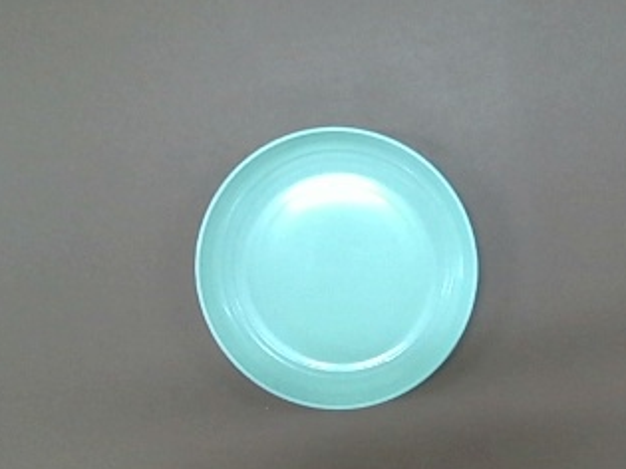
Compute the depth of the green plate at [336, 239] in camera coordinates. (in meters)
The z-distance from the camera to the green plate at [336, 239] is 0.547 meters.
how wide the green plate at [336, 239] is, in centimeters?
The width across the green plate at [336, 239] works out to 19.7 centimeters.
